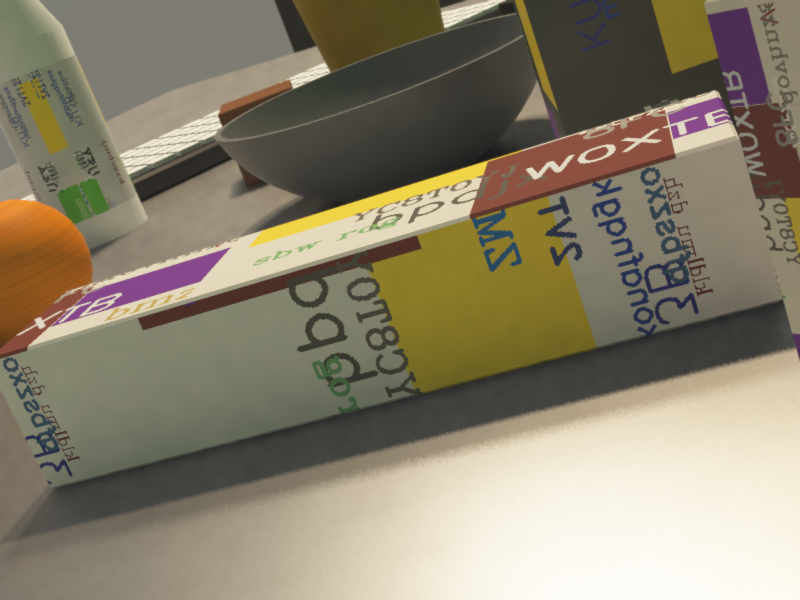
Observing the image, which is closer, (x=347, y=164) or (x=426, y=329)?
(x=426, y=329)

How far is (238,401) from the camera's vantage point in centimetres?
28.0

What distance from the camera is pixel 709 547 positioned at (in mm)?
178

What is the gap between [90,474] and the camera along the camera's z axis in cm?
29.5

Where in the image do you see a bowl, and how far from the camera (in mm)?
[393, 124], 423 mm

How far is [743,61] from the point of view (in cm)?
17.9

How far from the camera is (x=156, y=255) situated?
1.729 feet

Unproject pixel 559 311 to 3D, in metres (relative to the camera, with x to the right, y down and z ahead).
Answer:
(0.036, 0.003, 0.258)

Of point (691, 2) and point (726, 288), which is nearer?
point (726, 288)

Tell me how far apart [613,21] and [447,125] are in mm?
99

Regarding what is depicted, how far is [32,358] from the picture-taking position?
0.285m

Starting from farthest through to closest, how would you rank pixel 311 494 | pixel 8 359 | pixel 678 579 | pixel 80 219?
pixel 80 219, pixel 8 359, pixel 311 494, pixel 678 579

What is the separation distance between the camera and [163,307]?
0.899 feet

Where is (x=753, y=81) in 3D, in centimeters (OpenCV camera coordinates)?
(5.5, -3.4, 17.9)

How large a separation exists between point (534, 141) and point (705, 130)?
22.5 cm

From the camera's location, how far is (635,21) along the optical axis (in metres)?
0.345

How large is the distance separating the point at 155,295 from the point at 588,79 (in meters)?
0.149

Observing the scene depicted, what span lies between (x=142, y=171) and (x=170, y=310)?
1.436 ft
